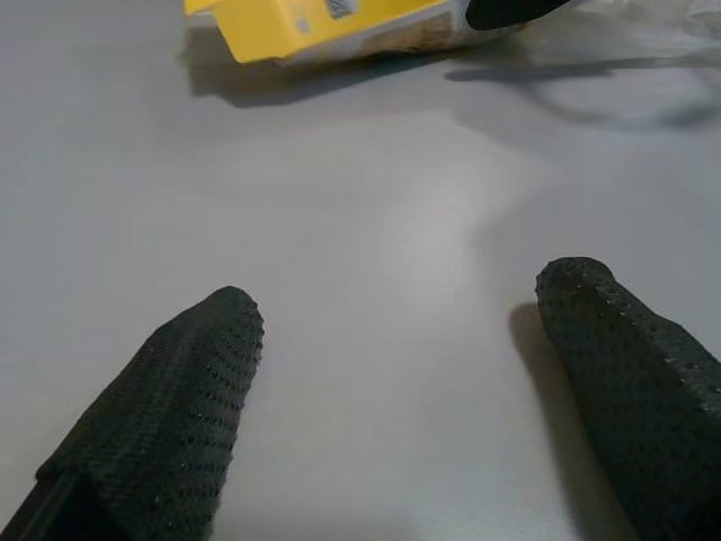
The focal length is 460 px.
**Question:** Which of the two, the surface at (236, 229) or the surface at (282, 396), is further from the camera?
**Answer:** It would be the surface at (236, 229).

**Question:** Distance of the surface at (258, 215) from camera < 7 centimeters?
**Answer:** no

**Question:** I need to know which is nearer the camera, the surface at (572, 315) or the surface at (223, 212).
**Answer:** The surface at (572, 315), by the look of it.

